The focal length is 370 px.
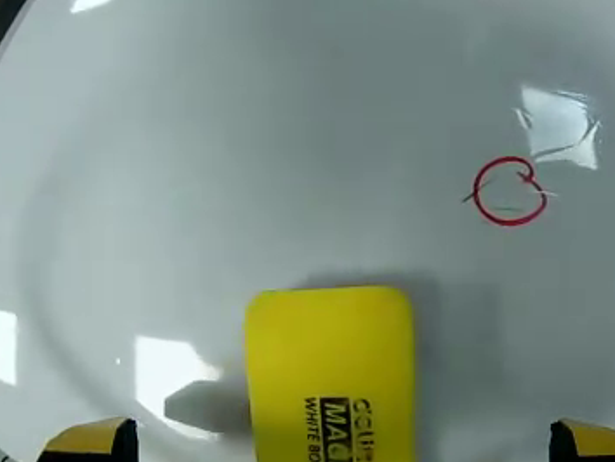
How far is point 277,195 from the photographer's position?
14.0 cm

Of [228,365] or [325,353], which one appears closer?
[325,353]

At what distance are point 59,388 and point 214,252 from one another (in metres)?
0.102

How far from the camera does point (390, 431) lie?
91 mm

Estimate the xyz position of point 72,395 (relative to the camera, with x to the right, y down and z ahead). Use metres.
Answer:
(-0.109, 0.070, 0.129)

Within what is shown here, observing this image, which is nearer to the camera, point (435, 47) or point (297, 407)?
point (297, 407)

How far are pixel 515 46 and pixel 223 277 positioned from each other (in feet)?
0.585

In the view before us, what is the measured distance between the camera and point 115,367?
0.130m

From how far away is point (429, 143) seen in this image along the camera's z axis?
0.457ft

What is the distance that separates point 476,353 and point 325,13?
0.170 meters

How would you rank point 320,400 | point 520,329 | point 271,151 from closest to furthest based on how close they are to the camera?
1. point 320,400
2. point 520,329
3. point 271,151

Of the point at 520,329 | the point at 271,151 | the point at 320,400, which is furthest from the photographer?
the point at 271,151

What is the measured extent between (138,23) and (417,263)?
0.664 ft

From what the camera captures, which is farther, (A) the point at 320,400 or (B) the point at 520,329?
(B) the point at 520,329

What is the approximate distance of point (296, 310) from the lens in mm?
102

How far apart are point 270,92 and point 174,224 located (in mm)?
68

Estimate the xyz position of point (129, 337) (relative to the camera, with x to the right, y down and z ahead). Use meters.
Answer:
(-0.073, 0.041, 0.132)

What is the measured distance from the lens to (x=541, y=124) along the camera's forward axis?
0.453 ft

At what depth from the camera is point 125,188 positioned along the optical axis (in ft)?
0.484

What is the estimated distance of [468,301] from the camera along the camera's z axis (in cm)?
12.3

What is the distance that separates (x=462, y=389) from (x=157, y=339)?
0.118m

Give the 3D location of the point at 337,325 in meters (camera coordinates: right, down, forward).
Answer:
(0.008, 0.027, 0.100)

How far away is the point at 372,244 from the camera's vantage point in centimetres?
13.2
